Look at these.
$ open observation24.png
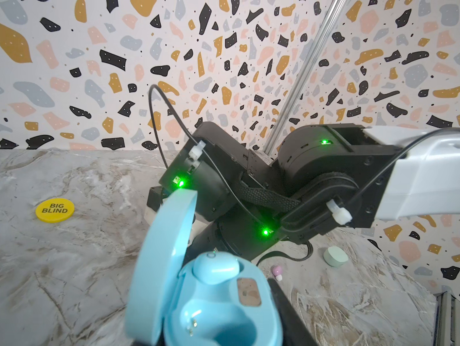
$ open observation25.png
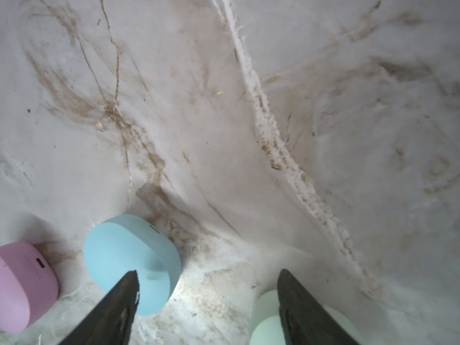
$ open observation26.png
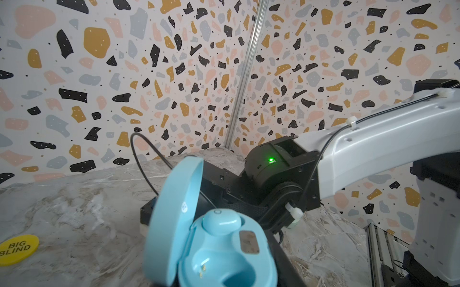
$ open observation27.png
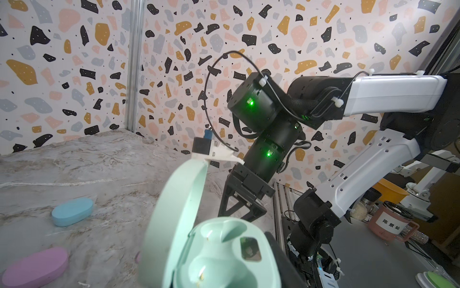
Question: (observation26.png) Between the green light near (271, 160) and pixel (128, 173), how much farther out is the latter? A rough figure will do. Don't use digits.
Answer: Three hundred thirty-three millimetres.

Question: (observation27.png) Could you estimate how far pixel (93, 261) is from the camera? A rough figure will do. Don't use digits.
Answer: Two hundred sixty-seven millimetres.

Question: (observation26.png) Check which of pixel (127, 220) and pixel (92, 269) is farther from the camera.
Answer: Pixel (127, 220).

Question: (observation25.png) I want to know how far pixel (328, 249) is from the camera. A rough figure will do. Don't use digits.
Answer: One hundred fifteen millimetres.

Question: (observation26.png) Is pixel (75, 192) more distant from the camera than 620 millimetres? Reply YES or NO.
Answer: NO.

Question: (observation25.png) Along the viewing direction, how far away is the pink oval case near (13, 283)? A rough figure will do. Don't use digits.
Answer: One hundred sixteen millimetres.

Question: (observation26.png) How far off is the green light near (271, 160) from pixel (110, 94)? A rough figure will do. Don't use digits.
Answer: Five hundred one millimetres.

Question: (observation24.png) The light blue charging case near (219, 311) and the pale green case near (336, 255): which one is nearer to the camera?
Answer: The light blue charging case.

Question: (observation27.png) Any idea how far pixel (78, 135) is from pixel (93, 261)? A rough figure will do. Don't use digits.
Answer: Five hundred millimetres.

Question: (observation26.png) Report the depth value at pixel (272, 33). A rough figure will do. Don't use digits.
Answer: Seven hundred fifty-four millimetres.

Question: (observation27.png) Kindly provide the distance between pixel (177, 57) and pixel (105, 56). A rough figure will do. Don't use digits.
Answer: Two hundred fifty-one millimetres.

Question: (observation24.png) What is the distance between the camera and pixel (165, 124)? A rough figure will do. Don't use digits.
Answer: Five hundred ninety millimetres.

